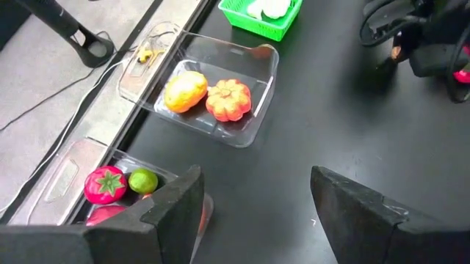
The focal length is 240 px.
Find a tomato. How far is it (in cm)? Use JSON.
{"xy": [105, 182], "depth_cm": 40.9}
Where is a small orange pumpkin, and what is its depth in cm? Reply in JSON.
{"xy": [229, 95], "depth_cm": 41.8}
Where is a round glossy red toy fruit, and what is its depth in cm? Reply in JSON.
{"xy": [103, 212], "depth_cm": 39.5}
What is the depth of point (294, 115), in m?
0.451
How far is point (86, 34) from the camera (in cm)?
165.8
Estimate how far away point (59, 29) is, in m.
1.447
